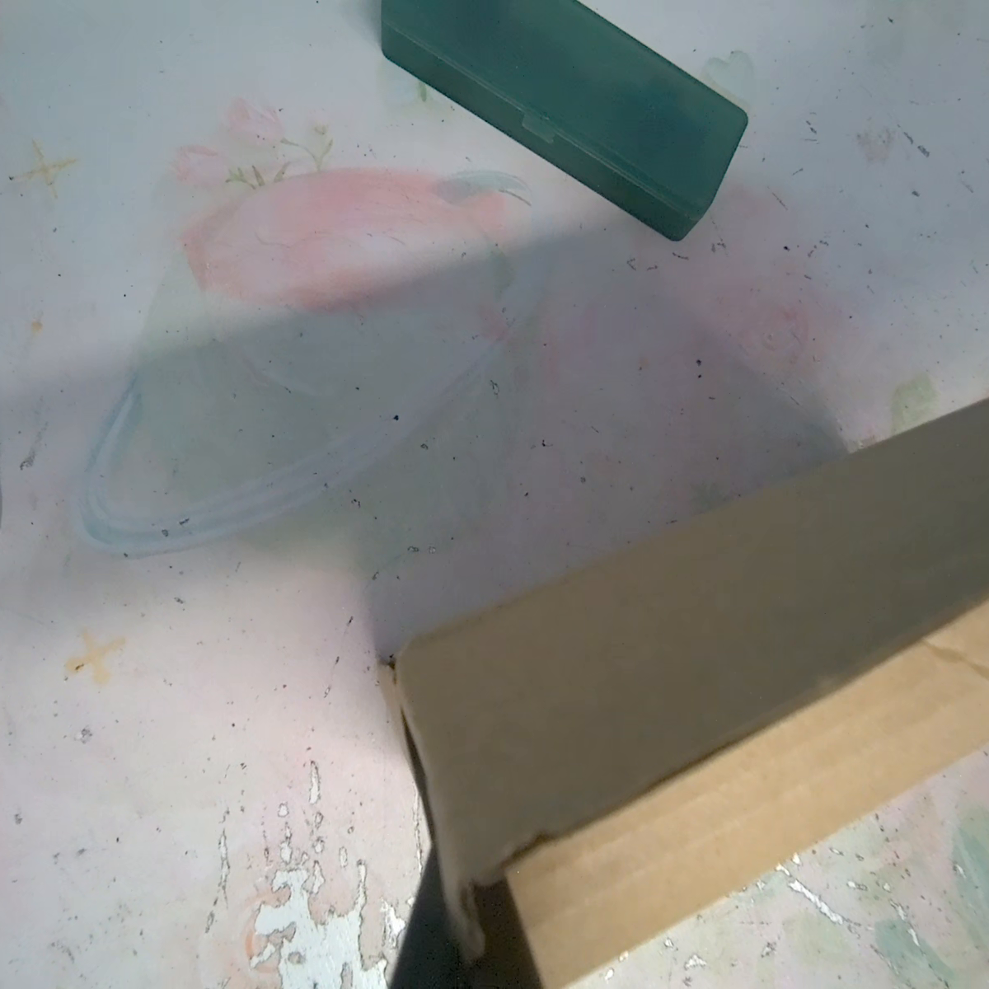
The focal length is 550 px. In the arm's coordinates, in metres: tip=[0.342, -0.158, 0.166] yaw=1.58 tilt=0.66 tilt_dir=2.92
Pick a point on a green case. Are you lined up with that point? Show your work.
Green case: pixel (563, 112)
Going straight down, the gripper lands at: (390, 726)
Offset right in the picture ~ 0.086 m
Offset up in the picture ~ 0.291 m
Picture right, in the arm's axes = (cos(yaw), sin(yaw)) = (cos(1.58), sin(1.58)) = (-0.009, 1.000)
Picture up, in the arm's axes = (-sin(yaw), cos(yaw)) = (-1.000, -0.009)
Move = offset right * picture right + offset up * picture up = 0.086 * (-0.009, 1.000) + 0.291 * (-1.000, -0.009) = (-0.292, 0.083) m
New position = tip + move = (0.342, -0.158) + (-0.292, 0.083) = (0.050, -0.075) m
Distance to move = sqrt((-0.292)**2 + 0.083**2) = 0.304 m
Lined up (within 0.02 m)? 0.304 >= 0.02, so no
